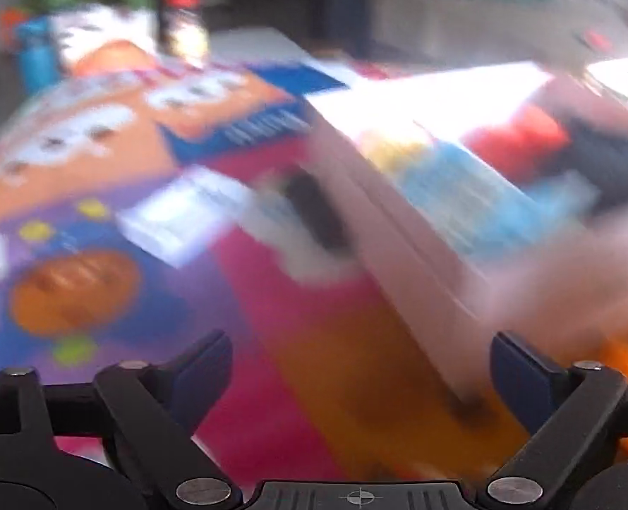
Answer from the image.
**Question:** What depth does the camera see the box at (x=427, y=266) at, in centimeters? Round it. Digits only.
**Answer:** 21

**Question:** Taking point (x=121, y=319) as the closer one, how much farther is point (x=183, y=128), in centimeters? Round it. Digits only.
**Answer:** 17

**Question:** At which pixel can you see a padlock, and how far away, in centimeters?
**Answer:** No padlock in view

